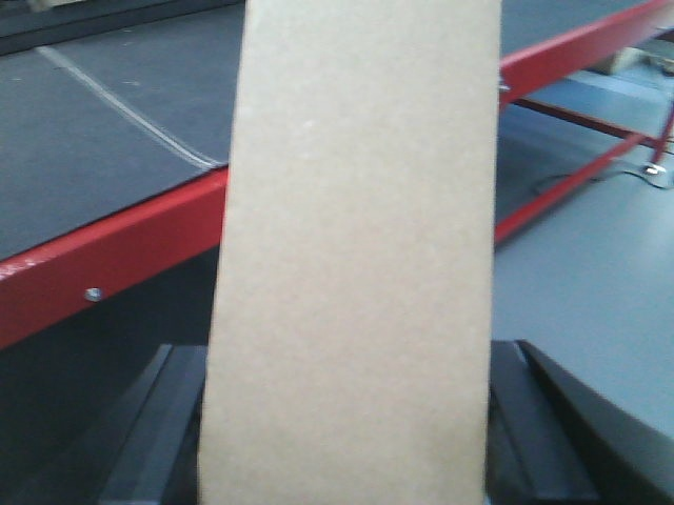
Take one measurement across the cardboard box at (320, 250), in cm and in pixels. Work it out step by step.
Real size ~ 4.8 cm
Opposite edges: (221, 247), (492, 257)
Apparent size = sqrt((492 - 221)**2 + (257 - 247)**2) = 271 px
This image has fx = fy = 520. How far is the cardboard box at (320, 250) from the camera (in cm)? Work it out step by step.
Distance = focal length * real size / apparent size = 520 * 4.8 / 271 = 9.2 cm
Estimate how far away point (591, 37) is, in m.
1.312
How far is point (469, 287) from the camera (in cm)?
9.0
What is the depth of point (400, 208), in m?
0.092
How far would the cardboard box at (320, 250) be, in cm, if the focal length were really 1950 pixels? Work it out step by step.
Distance = focal length * real size / apparent size = 1950 * 4.8 / 271 = 34.5 cm
